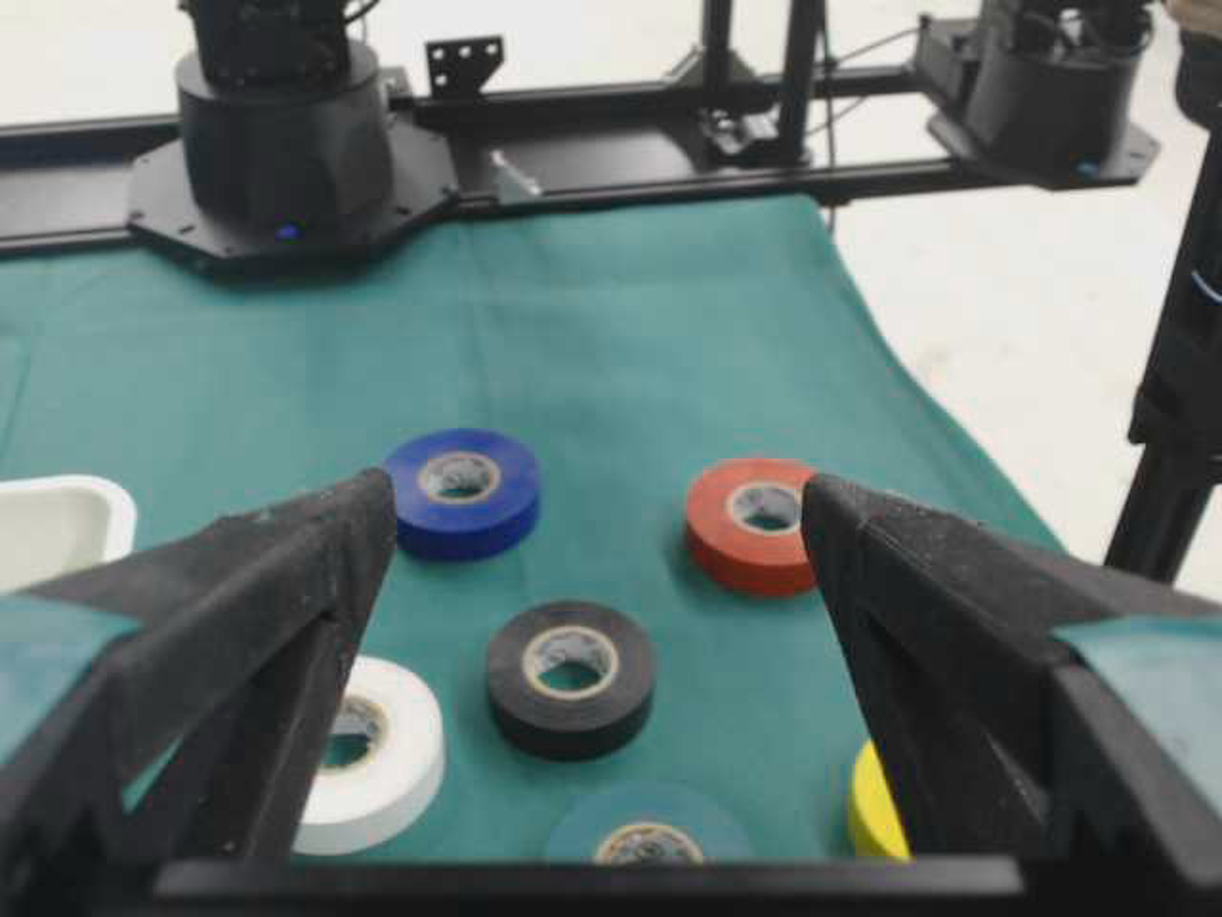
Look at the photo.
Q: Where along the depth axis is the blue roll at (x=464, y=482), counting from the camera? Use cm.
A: 58.1 centimeters.
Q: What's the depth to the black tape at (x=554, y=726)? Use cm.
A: 44.9 centimeters.
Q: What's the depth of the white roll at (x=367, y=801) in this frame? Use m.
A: 0.420 meters.
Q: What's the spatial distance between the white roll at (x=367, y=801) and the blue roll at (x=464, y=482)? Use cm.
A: 19.3 centimeters.
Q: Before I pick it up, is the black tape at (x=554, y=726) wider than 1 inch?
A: Yes.
